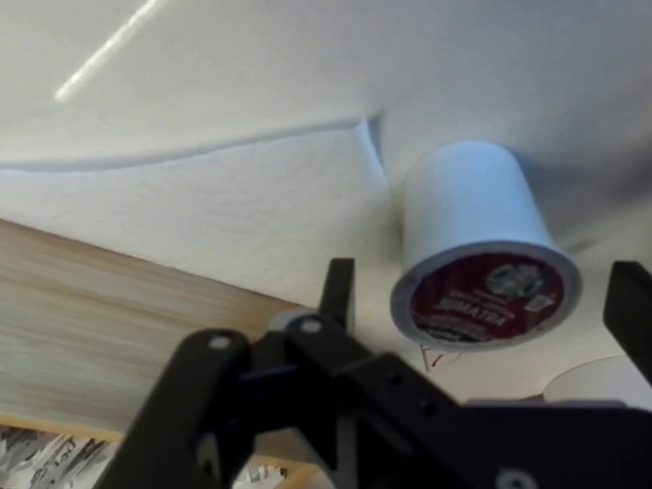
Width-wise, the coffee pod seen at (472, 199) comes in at 44 mm.
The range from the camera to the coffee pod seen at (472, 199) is 134 mm.
